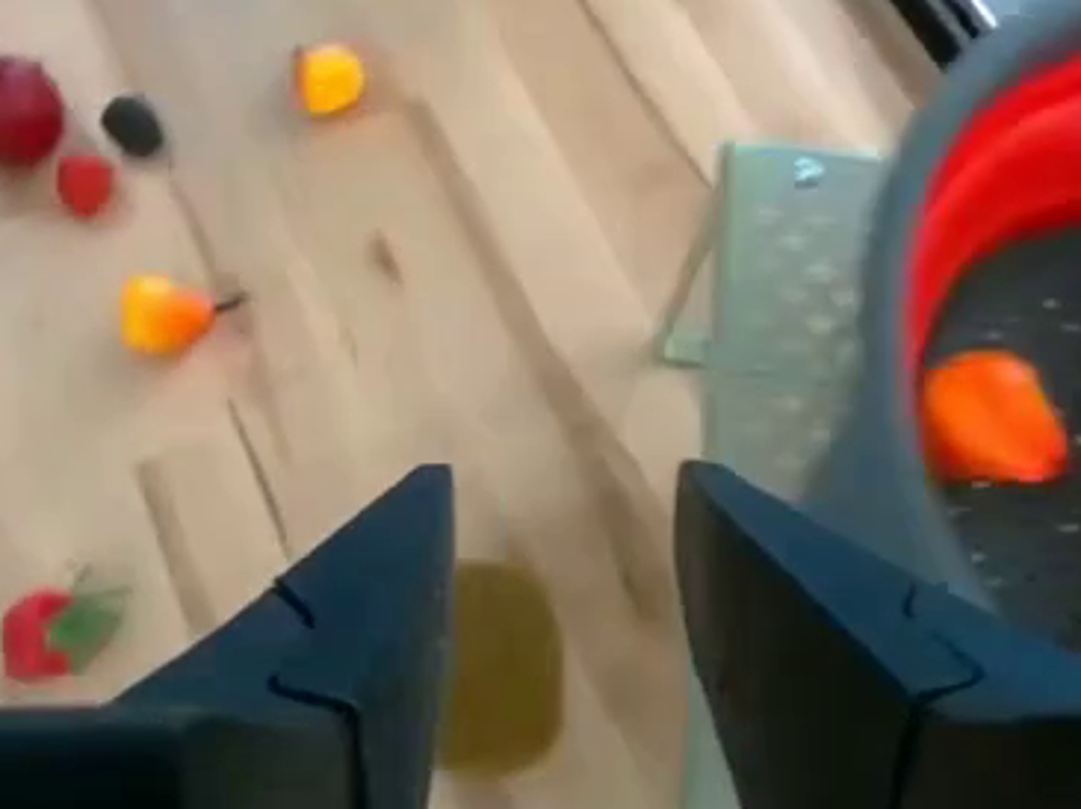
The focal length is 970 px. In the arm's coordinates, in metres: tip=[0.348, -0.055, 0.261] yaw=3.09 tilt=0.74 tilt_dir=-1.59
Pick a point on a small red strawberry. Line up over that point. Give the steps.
Small red strawberry: at (63, 621)
Where the gripper would land: (550, 660)
Error right in the picture ~ -0.172 m
Error up in the picture ~ 0.014 m
Picture right, in the arm's axes = (cos(yaw), sin(yaw)) = (cos(3.09), sin(3.09)) = (-0.999, 0.052)
Picture up, in the arm's axes = (-sin(yaw), cos(yaw)) = (-0.052, -0.999)
Move = error right * picture right + error up * picture up = -0.172 * (-0.999, 0.052) + 0.014 * (-0.052, -0.999) = (0.171, -0.023) m
Target = tip + move = (0.348, -0.055) + (0.171, -0.023) = (0.519, -0.078) m
Length of the move = sqrt(0.171**2 + (-0.023)**2) = 0.173 m
Lined up before moving (within 0.02 m)? 0.173 >= 0.02, so no
